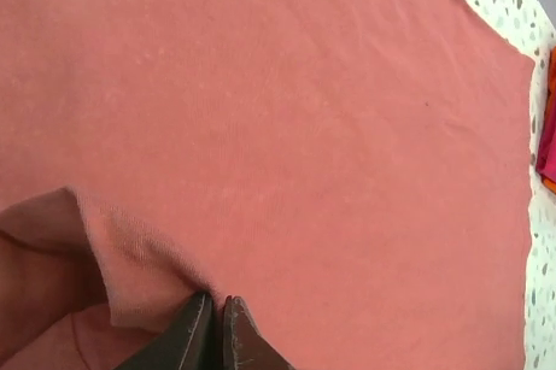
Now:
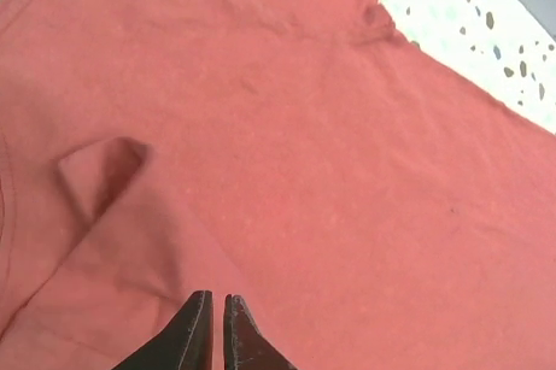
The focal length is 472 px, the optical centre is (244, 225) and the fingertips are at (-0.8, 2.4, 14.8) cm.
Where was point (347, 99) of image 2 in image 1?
out of view
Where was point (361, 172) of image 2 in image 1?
[342, 53]
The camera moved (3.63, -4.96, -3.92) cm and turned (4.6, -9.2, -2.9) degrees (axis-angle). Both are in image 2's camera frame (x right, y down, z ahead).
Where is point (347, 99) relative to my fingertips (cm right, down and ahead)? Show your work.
In image 1: out of view, so can't triangulate
Depth ≈ 36.1 cm
Right of the camera = (x - centre x) * depth / focal length = (347 - 244) * 36.1 / 472 = 7.9 cm
Down from the camera = (y - centre y) * depth / focal length = (99 - 225) * 36.1 / 472 = -9.6 cm
Offset = (right, down, depth) - fingertips = (7.9, -9.6, 36.1) - (-0.8, 2.4, 14.8) = (8.7, -12.0, 21.3) cm
If I closed now, would that point be between the fingertips? no
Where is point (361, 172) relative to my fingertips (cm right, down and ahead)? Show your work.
In image 1: (342, 53)
Lens distortion: small
With the camera's turn undone = (342, 53) rotated by (-4.6, 9.2, 2.9) degrees = (429, 95)
Disparity in y = 95 - 172 = -77 px
Pixels from centre = 95 - 225 = -130 px
Depth = (focal length * move down - pixels from centre * move ahead) / disparity = (472 * (-4.96) - (-130) * (-3.92)) / (-77) = (-2341.12 - 509.6) / (-77) = -2850.72 / (-77) = 37.0 cm
Right of the camera = (x - centre x) * depth / focal length = (361 - 244) * 37.0 / 472 = 9.2 cm
Down from the camera = (y - centre y) * depth / focal length = (172 - 225) * 37.0 / 472 = -4.2 cm
Offset = (right, down, depth) - fingertips = (9.2, -4.2, 37.0) - (-0.8, 2.4, 14.8) = (10.0, -6.6, 22.2) cm
If I closed now, would that point be between the fingertips? no
